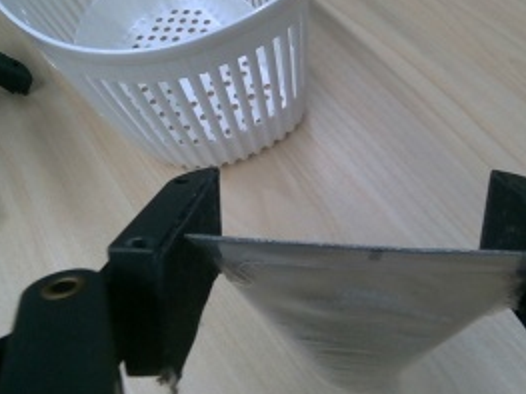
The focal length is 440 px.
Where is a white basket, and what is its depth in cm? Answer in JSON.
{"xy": [187, 45], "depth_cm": 15.1}
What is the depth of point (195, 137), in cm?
20.9
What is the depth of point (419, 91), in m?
0.262
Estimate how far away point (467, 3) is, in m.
0.295
